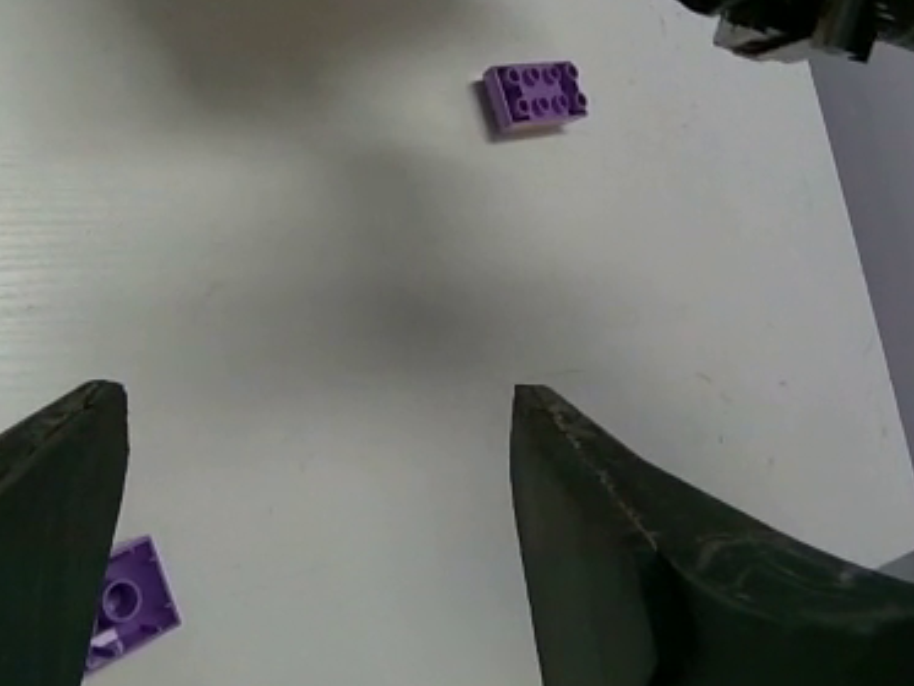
(1) Figure out the distance from the fingertips to the purple brick at (x=532, y=96).
A) 22cm
B) 38cm
Solution: B
